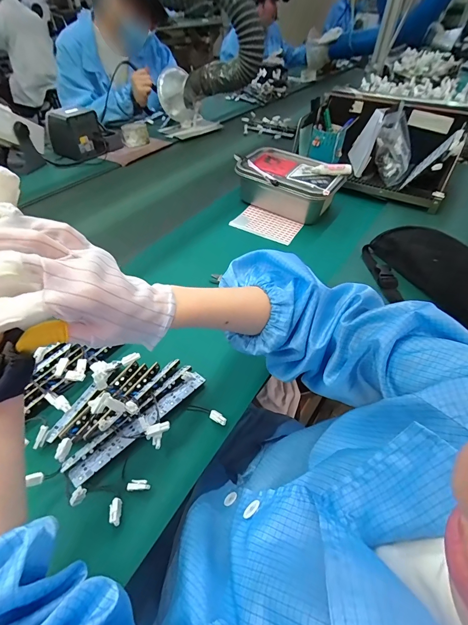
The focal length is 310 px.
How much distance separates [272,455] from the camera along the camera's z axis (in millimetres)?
448

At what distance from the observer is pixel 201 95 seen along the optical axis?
103.5 centimetres

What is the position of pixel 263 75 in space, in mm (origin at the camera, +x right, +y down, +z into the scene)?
(136, -1106, 1465)

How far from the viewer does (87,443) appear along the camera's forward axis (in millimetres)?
380

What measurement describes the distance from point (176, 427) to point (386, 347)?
0.882 feet

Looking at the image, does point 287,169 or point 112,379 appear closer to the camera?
point 112,379

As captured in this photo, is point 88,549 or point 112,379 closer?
point 88,549

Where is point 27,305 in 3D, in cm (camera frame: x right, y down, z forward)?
(-13.8, -0.4, 21.0)

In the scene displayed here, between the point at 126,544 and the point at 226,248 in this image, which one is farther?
the point at 226,248

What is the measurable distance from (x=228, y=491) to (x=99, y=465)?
174mm

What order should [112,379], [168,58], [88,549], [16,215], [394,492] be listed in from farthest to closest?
[168,58] → [112,379] → [88,549] → [16,215] → [394,492]

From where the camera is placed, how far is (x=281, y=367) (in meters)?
0.40

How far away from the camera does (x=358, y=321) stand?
1.116 ft

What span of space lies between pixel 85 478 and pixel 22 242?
275mm

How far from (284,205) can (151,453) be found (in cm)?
60.3

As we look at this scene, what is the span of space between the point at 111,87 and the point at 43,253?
1.27m

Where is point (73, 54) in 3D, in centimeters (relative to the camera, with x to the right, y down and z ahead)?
(-57.8, -92.7, 113.1)

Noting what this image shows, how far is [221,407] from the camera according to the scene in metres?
0.43

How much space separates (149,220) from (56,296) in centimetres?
71.0

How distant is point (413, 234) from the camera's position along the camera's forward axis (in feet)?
1.95

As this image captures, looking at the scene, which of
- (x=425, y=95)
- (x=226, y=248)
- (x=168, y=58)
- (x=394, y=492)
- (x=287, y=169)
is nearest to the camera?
(x=394, y=492)

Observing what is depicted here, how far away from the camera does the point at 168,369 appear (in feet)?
1.47

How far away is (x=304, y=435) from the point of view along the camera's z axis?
461 millimetres
